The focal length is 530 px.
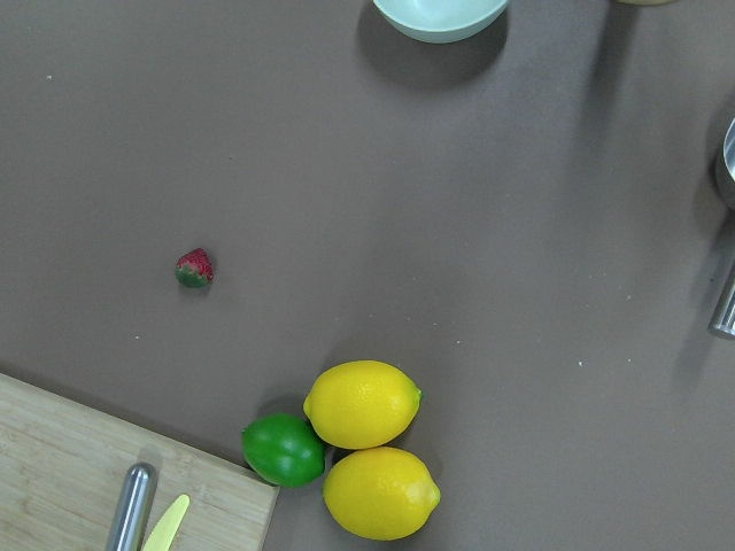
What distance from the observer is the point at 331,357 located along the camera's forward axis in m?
0.461

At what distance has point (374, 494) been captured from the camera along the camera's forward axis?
0.383 m

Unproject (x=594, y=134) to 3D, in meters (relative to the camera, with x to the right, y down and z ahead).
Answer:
(0.189, -0.116, 0.444)

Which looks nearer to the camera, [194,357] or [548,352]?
[548,352]

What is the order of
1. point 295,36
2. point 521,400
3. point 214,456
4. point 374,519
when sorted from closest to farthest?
1. point 374,519
2. point 521,400
3. point 214,456
4. point 295,36

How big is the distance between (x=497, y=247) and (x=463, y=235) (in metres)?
0.030

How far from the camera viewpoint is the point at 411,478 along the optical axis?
388mm

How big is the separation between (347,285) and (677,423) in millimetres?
283

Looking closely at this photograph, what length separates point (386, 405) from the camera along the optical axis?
0.396 metres

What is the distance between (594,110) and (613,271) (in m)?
0.137

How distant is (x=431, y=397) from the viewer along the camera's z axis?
1.454ft

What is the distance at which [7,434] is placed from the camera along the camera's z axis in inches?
19.26

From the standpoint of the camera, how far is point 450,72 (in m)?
0.472

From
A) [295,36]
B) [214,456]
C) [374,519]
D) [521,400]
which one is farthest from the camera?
[295,36]

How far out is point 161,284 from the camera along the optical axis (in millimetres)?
497

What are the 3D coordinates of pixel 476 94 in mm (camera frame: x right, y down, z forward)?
(94, -157, 466)

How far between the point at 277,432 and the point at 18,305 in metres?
0.305

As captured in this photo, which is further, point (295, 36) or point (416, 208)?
point (295, 36)

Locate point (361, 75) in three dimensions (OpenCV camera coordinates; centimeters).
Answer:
(-0.7, -18.2, 48.6)

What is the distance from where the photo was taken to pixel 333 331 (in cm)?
46.3

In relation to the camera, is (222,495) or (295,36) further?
(295,36)

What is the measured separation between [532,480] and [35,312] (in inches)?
18.97

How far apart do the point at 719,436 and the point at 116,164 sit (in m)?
0.575
